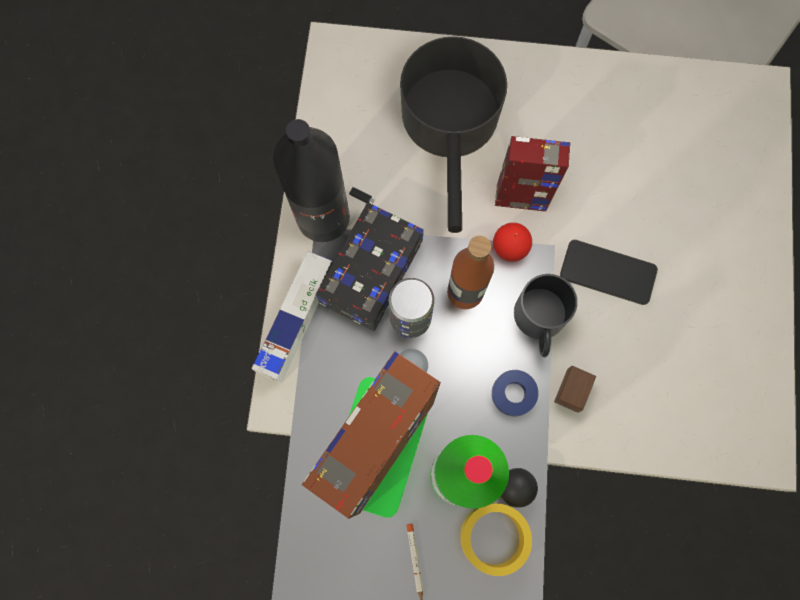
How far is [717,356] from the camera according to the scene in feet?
3.95

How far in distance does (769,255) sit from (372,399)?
81.7cm

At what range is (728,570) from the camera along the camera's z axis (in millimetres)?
2005

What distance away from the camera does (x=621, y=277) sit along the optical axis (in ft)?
4.03

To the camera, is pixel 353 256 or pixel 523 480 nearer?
pixel 523 480

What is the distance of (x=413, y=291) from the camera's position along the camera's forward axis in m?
1.11

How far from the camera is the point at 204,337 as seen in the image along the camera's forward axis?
2162 millimetres

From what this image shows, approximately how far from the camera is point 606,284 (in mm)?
1226

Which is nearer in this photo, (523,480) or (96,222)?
(523,480)

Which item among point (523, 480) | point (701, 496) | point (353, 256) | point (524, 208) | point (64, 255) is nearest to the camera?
point (523, 480)

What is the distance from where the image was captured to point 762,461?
1165 millimetres

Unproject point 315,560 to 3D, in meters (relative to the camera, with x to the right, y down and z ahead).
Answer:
(-0.124, 0.383, 1.133)

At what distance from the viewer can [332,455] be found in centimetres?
73.2

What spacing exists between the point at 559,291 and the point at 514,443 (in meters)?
0.24

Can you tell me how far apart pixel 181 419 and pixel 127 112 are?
95.1 cm

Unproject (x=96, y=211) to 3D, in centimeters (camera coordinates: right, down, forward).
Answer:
(-89.0, -25.9, 225.6)

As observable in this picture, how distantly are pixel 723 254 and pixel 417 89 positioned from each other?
0.57 m
